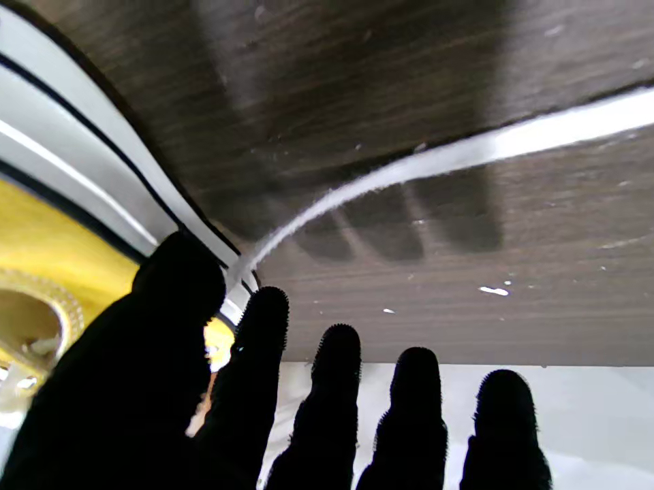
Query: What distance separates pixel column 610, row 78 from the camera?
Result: About 0.077m from the camera.
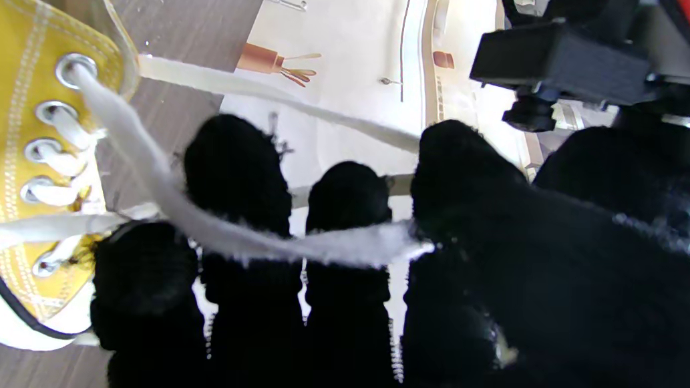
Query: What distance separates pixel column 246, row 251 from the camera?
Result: About 0.080m from the camera.
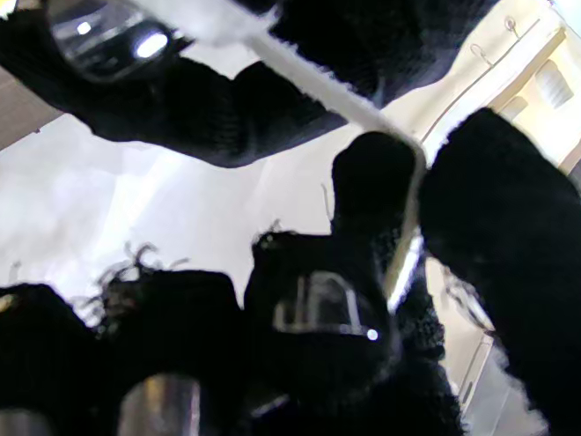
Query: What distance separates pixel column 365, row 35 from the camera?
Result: About 0.109m from the camera.
